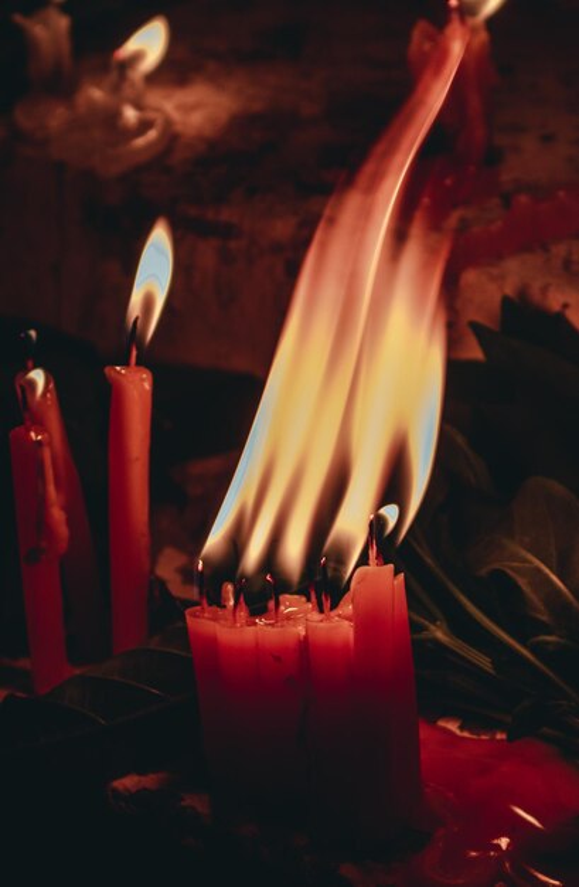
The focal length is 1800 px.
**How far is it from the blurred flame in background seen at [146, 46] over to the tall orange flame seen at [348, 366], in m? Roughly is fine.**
distance from the blurred flame in background seen at [146, 46] to the tall orange flame seen at [348, 366] is roughly 0.32 m

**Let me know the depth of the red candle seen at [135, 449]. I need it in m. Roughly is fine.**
Relative to the camera, the red candle seen at [135, 449] sits at a depth of 0.50 m.

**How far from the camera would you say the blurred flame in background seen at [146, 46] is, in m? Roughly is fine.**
The blurred flame in background seen at [146, 46] has a depth from the camera of 0.81 m.

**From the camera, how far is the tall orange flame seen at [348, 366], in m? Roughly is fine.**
Seen from the camera, the tall orange flame seen at [348, 366] lies at a depth of 0.54 m.

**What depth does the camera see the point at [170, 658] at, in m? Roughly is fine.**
The camera sees the point at [170, 658] at a depth of 0.48 m.

